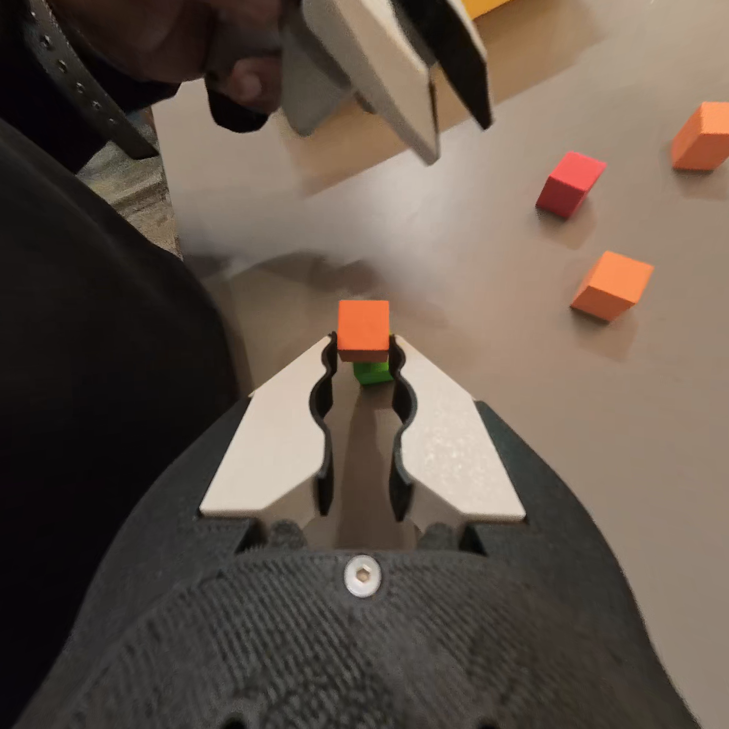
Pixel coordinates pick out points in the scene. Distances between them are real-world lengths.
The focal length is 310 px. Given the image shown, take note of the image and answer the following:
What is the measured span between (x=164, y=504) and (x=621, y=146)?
33.8 centimetres

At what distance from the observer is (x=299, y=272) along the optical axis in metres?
0.24

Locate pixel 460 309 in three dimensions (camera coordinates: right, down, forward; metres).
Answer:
(0.066, -0.038, 0.209)

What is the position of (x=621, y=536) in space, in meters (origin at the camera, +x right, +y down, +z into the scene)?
(0.132, 0.089, 0.158)

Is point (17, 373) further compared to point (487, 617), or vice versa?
point (17, 373)

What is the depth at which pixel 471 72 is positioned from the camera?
0.14 metres

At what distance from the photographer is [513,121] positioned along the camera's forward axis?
247 mm

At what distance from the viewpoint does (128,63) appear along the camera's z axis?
164 millimetres

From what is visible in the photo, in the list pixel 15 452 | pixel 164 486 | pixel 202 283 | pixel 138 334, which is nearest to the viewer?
pixel 164 486

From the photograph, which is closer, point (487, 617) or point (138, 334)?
point (487, 617)

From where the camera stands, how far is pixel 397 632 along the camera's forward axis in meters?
0.04

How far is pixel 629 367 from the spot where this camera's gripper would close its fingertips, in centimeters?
16.0

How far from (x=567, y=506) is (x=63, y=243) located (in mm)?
209

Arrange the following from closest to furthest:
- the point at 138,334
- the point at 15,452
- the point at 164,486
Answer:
the point at 164,486 < the point at 15,452 < the point at 138,334

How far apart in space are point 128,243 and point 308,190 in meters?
0.14

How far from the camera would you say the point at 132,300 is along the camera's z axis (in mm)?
160

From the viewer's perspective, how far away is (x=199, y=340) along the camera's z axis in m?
0.20

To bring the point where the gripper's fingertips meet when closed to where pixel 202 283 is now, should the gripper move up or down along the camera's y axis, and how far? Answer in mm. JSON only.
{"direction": "up", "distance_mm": 53}

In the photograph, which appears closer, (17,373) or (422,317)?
(17,373)

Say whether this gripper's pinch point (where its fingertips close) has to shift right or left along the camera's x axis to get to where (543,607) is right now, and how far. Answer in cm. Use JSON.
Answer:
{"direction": "right", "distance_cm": 2.7}

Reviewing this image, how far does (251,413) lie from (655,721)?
0.09 m

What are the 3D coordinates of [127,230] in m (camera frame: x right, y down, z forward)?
(-0.150, -0.085, 0.193)

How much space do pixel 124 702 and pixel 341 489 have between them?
0.15 meters

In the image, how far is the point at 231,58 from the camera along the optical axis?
0.520ft

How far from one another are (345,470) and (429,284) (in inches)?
5.47

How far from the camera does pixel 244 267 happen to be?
0.25 m

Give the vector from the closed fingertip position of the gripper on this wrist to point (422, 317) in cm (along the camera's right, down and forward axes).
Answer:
(4.0, -1.8, 5.9)
